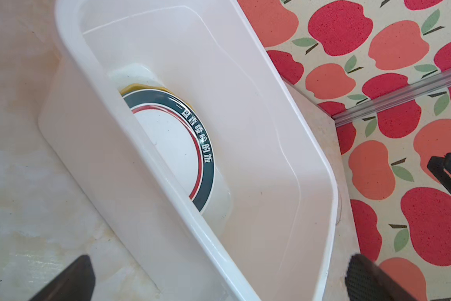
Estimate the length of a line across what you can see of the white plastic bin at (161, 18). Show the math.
Actual size ≈ 26.1 cm
Edges: (103, 215), (295, 105)
Size in the image = √((295 - 103)² + (215 - 105)²) = 221 px
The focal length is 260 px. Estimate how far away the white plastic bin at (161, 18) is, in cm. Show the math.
Depth = focal length · actual size / size in the image = 260 · 26.1 / 221 = 30.7 cm
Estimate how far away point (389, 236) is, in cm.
76.4
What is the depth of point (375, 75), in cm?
82.0
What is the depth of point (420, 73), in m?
0.802
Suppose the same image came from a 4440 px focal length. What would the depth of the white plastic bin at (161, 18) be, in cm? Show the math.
Depth = focal length · actual size / size in the image = 4440 · 26.1 / 221 = 524.4 cm
